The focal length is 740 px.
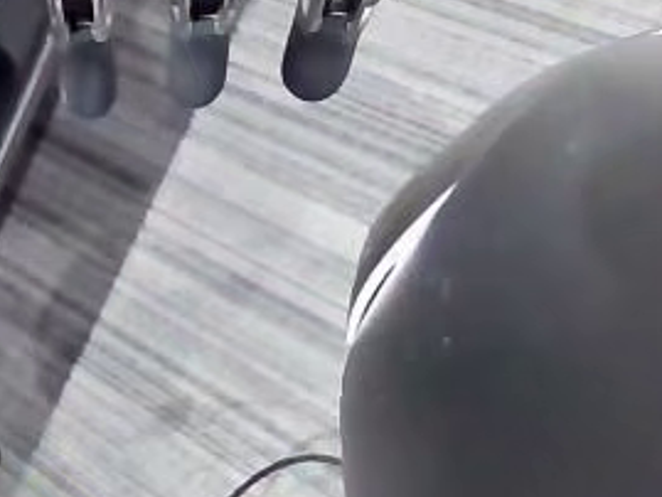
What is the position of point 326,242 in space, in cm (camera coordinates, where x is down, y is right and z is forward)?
(-0.5, -0.5, 63.7)

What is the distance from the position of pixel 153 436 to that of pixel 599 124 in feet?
1.94

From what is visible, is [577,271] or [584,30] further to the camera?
[584,30]

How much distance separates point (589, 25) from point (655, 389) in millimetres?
499

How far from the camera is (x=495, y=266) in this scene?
0.533ft

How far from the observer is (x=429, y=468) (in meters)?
0.15

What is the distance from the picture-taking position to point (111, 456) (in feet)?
2.27

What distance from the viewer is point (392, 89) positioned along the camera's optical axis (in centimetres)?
61.9

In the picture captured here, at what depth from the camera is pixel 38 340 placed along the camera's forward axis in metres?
0.71

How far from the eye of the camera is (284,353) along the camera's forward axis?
2.129 ft

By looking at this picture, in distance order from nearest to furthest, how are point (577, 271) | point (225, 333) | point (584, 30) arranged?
point (577, 271) → point (584, 30) → point (225, 333)

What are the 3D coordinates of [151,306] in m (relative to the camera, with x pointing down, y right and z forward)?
(0.055, -0.165, 0.677)

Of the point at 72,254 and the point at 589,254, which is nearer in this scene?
the point at 589,254

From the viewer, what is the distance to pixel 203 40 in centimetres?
16.0

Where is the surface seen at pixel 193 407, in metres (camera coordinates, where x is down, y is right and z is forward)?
(0.144, -0.124, 0.671)

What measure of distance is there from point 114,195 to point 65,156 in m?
0.07

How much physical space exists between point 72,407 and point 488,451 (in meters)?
0.63

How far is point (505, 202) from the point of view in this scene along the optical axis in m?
0.17

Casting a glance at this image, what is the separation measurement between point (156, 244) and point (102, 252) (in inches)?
2.33

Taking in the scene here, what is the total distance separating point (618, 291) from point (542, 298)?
0.01 meters

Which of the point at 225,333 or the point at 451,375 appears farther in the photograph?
the point at 225,333

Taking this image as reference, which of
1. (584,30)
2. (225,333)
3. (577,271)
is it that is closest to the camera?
(577,271)

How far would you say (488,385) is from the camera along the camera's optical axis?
153 mm
